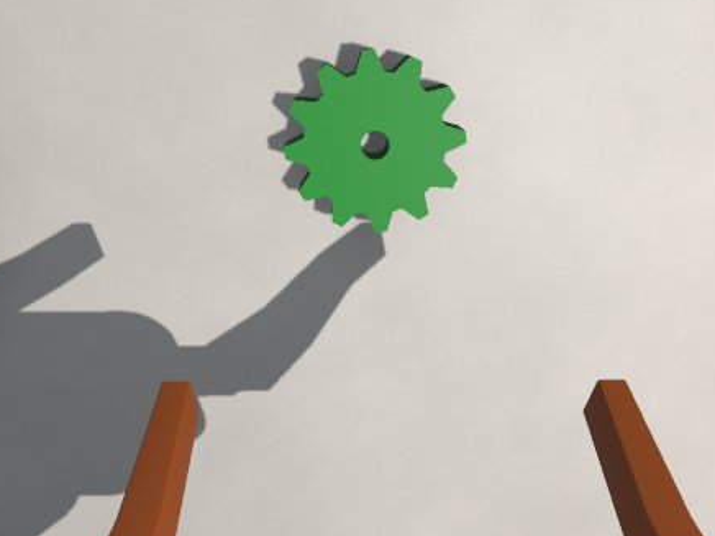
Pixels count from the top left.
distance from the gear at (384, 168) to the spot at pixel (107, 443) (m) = 0.151
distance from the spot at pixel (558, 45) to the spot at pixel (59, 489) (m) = 0.243
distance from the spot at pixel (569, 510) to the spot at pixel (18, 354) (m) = 0.222
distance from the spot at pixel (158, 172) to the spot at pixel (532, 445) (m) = 0.171
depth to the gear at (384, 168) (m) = 0.188
